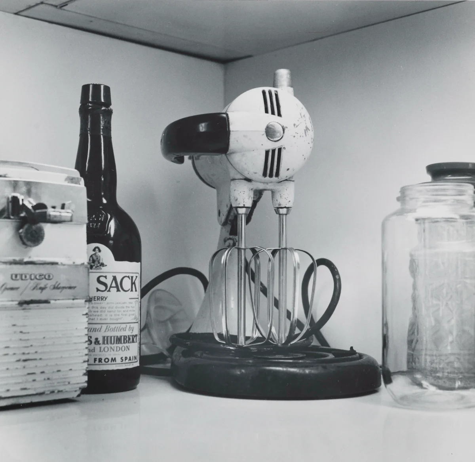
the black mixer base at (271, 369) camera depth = 93 centimetres
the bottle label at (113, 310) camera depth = 98 centimetres
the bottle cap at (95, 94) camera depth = 100 centimetres
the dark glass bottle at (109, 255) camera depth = 98 centimetres
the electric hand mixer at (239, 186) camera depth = 102 centimetres
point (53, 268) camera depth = 91 centimetres
